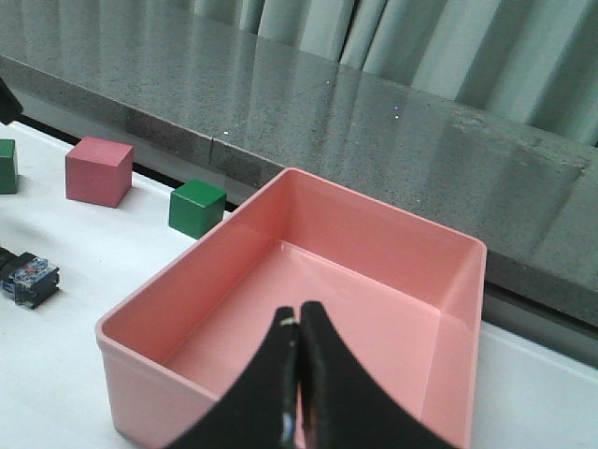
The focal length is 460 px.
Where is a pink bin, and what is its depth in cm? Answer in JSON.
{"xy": [395, 278], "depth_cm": 54.6}
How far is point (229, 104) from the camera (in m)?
0.70
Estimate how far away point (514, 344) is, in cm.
52.7
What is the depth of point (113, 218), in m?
0.56
